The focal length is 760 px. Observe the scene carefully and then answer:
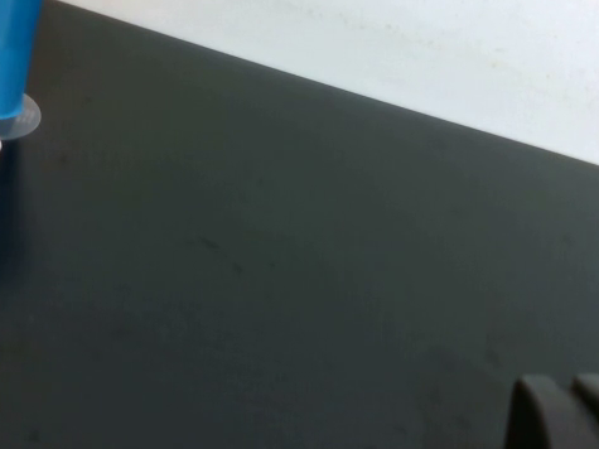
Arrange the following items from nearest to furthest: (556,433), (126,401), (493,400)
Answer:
(556,433) → (126,401) → (493,400)

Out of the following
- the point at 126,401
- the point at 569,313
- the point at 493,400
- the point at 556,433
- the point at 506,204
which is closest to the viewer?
the point at 556,433

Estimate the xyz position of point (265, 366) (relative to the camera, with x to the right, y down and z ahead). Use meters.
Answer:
(-0.017, 0.070, 0.377)

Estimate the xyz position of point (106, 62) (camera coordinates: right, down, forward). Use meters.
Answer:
(-0.133, -0.112, 0.522)

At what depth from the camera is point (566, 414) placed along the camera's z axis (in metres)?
0.10

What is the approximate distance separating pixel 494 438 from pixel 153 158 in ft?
0.82

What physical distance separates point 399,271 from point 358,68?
0.664 ft

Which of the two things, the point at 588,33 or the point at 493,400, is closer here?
the point at 493,400

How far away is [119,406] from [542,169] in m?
0.40

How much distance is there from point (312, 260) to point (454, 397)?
0.356 ft

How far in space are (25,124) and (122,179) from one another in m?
0.07

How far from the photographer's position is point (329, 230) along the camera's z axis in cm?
46.8

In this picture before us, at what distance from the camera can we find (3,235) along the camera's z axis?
384 mm

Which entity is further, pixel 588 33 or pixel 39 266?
pixel 588 33

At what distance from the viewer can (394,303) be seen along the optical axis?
439 mm

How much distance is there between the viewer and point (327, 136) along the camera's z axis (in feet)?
1.78

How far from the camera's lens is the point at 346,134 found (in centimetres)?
55.2

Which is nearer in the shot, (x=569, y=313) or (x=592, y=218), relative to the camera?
(x=569, y=313)

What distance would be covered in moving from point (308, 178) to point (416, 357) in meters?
0.14

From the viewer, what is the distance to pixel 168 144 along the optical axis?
0.48 meters

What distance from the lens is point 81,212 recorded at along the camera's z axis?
16.25 inches

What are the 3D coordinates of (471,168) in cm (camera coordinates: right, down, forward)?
(12.6, -4.1, 57.1)

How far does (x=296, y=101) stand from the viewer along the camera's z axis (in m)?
0.56
